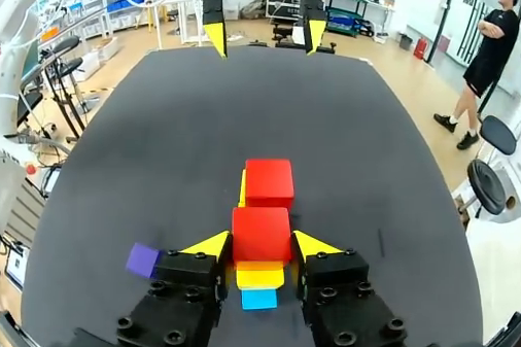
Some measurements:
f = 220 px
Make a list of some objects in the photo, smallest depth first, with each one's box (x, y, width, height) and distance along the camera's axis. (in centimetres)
- blue cube: [241, 289, 36, 22], 15.7 cm
- purple cube: [127, 243, 33, 35], 16.5 cm
- red fire extinguisher: [414, 38, 14, 22], 328.7 cm
- blue storage bin: [329, 13, 25, 14], 328.8 cm
- black trash can: [400, 34, 13, 17], 344.9 cm

